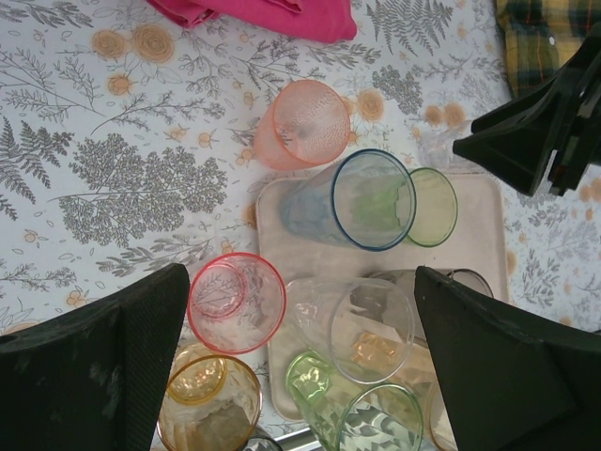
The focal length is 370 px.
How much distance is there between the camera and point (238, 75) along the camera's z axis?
0.401 meters

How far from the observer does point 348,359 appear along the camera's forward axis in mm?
298

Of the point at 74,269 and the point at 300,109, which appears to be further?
the point at 300,109

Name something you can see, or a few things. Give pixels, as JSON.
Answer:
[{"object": "pink glass", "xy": [235, 301]}, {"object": "tall blue glass", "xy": [371, 199]}, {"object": "clear glass", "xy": [362, 329]}, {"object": "peach glass", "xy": [300, 122]}]

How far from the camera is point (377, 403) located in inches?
11.68

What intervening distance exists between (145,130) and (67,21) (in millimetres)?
117

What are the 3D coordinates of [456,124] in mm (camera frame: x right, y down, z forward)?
(232, -148, 531)

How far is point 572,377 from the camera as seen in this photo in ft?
0.205

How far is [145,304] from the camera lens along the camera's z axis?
0.108 meters

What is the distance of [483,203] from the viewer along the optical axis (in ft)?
1.777

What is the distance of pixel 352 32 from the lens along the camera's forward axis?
44.8 cm

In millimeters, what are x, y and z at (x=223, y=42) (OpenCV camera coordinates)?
(-79, -199, 396)

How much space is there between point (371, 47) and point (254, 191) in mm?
251

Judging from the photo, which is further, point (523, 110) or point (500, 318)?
point (523, 110)

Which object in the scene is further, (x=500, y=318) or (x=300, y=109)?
(x=300, y=109)

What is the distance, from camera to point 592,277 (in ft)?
2.140

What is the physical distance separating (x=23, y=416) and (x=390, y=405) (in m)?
0.293
